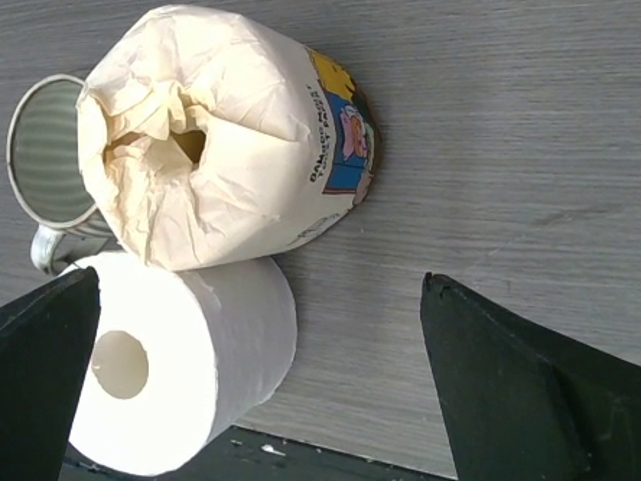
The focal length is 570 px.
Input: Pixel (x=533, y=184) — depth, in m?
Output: 0.30 m
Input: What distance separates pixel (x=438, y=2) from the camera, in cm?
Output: 30 cm
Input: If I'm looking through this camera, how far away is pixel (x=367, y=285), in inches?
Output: 13 in
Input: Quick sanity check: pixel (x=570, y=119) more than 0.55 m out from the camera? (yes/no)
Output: no
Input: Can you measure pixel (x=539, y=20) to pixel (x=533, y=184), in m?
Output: 0.08 m
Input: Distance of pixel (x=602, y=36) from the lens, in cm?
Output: 28 cm
